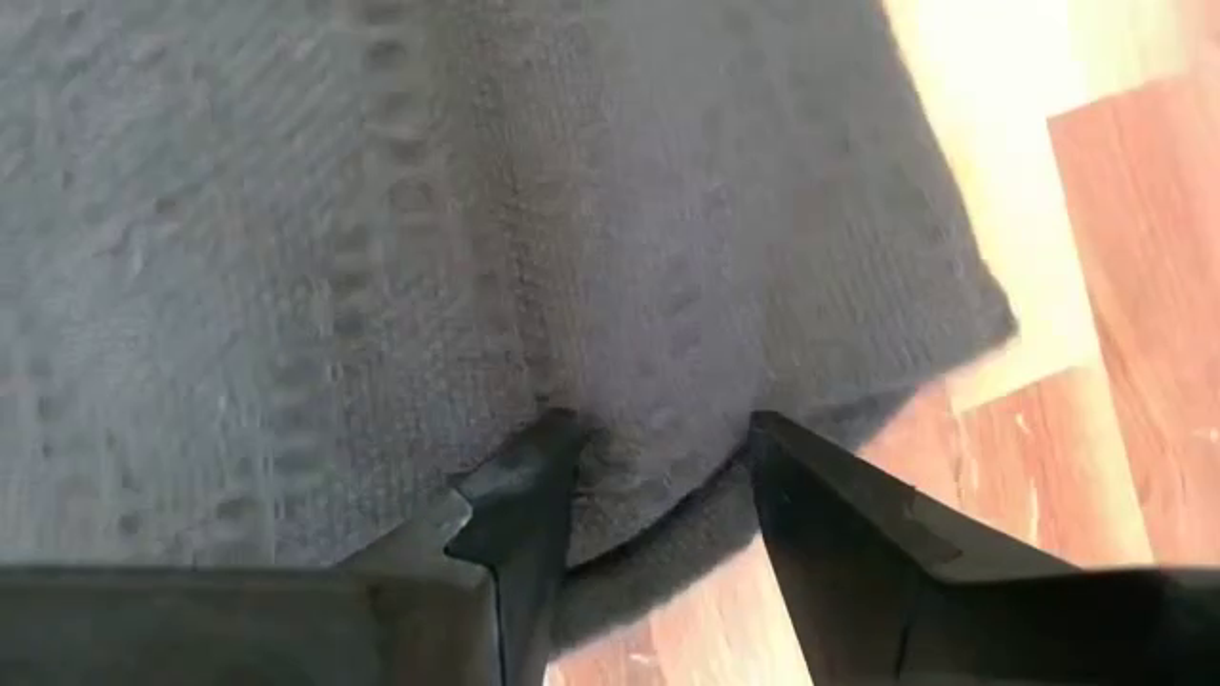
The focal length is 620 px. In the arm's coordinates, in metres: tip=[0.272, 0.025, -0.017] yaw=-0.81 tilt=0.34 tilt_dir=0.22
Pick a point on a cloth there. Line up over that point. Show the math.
Cloth there: at (650, 475)
Where the gripper would land: (668, 449)
Offset right in the image ≈ -0.004 m
Offset up in the image ≈ -0.003 m
Image right, in the arm's axes = (cos(yaw), sin(yaw)) = (cos(-0.81), sin(-0.81)) = (0.689, -0.724)
Image up, in the arm's axes = (-sin(yaw), cos(yaw)) = (0.724, 0.689)
Move = offset right × image right + offset up × image up = -0.004 × (0.689, -0.724) + (-0.003) × (0.724, 0.689) = (-0.005, 0.001) m
Goal = tip + move = (0.272, 0.025) + (-0.005, 0.001) = (0.267, 0.026) m
Length of the move = √((-0.005)² + 0.001²) = 0.005 m
Lined up before moving (within 0.02 m)? 0.005 < 0.02, so yes
